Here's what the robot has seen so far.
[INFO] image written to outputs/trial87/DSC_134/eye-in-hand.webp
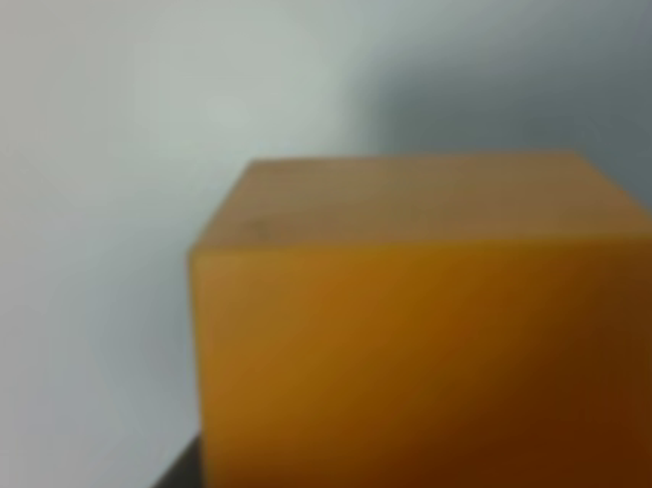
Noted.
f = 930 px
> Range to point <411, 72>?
Approx. 6 inches
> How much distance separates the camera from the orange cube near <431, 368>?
Approx. 4 inches
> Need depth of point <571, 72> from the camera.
Approx. 6 inches
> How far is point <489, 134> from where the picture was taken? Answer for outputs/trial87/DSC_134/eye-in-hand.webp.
Approx. 6 inches
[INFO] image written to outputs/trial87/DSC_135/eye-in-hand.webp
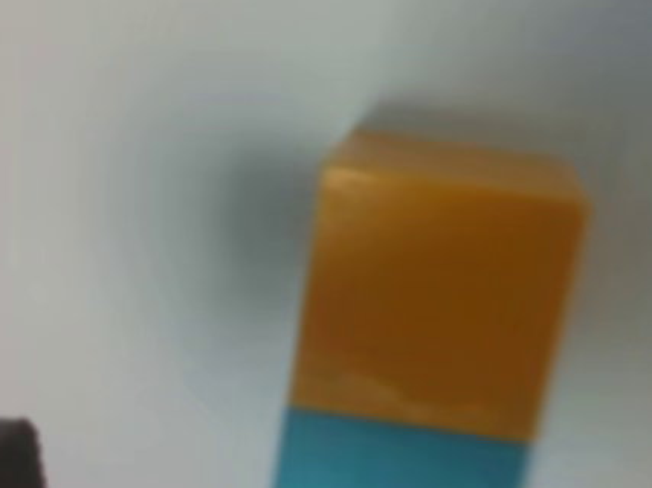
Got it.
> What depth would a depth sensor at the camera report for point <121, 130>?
Approx. 7 inches
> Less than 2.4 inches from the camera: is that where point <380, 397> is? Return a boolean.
False
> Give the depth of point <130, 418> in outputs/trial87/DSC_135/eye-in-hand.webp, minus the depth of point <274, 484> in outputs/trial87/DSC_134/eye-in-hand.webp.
4 inches
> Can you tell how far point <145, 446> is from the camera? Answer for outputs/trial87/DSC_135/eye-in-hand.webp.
Approx. 8 inches
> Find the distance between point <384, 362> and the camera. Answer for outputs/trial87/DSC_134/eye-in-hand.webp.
Approx. 4 inches
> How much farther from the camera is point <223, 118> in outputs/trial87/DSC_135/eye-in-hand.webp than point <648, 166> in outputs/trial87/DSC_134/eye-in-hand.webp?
1 inch
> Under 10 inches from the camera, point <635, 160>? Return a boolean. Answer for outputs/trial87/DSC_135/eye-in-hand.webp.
True
